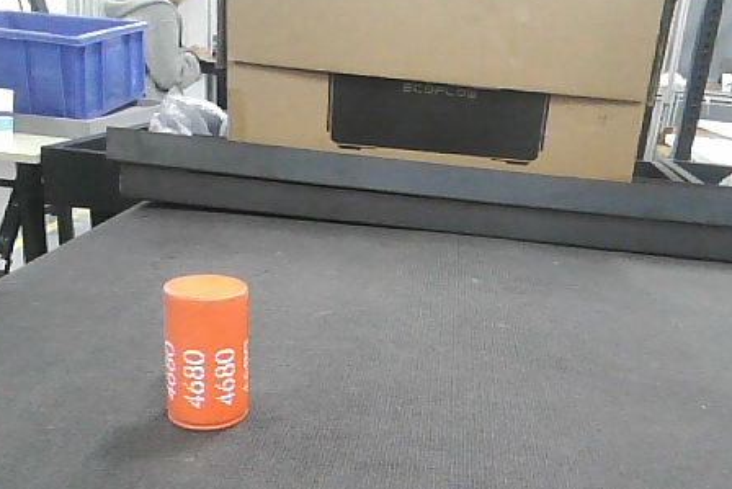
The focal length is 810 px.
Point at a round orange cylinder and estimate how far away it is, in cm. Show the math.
Position in the image: (205, 305)
Edge pixels: (206, 275), (206, 429)
Size in the image = 429 − 275 = 154 px
Actual size ≈ 8.8 cm
Depth = focal length × actual size / size in the image = 810 × 8.8 / 154 = 46.3 cm
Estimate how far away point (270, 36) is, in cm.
88.6
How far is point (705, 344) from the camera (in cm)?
67.0
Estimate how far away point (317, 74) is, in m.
0.899
